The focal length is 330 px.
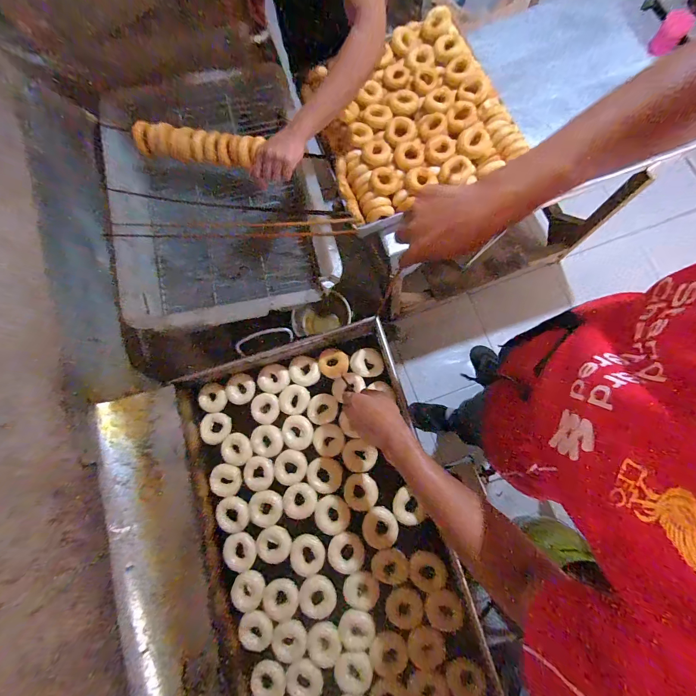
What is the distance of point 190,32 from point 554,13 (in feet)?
3.28

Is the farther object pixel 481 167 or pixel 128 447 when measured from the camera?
pixel 481 167

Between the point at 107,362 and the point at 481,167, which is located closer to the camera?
the point at 107,362

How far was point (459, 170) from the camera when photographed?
0.77m

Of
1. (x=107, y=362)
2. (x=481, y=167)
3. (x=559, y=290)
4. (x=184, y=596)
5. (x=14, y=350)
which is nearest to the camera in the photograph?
(x=14, y=350)

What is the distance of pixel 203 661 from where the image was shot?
2.037 feet

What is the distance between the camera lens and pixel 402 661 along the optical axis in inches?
25.44

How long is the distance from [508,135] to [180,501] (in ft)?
3.69

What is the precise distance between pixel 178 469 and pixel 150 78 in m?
1.00

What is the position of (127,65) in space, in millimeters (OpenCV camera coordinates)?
(-560, -716, 838)

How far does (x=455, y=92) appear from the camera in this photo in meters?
0.82

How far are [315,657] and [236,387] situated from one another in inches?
22.18

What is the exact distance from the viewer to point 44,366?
60.3 cm

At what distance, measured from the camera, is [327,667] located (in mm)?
642

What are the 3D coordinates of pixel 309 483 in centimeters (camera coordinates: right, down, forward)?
(-8.2, 29.0, 70.9)

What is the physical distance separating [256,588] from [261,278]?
695 millimetres

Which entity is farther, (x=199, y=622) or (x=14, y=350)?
(x=199, y=622)

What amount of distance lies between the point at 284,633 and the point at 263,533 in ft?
0.62

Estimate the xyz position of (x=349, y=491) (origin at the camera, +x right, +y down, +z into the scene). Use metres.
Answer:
(0.003, 0.307, 0.707)

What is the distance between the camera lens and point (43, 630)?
1.542ft

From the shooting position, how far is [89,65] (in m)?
0.81

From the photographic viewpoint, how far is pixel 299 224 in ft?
2.44

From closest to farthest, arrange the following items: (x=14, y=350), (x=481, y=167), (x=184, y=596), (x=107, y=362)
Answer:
(x=14, y=350) < (x=184, y=596) < (x=107, y=362) < (x=481, y=167)
